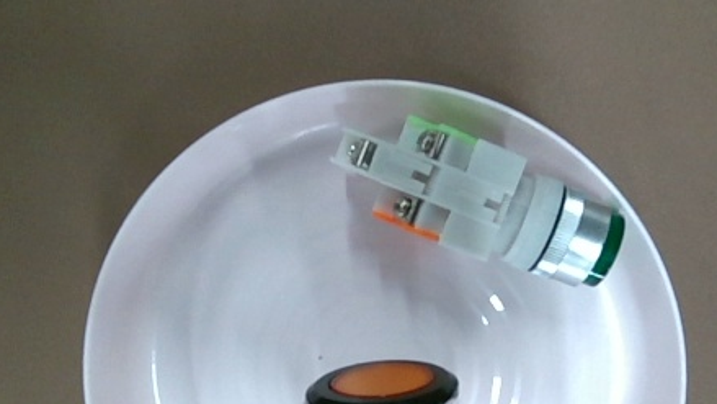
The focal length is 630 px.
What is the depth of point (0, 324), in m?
0.209
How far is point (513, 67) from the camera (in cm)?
19.7
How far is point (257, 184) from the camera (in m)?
0.197
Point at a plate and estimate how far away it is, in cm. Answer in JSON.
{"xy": [252, 278], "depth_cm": 20.4}
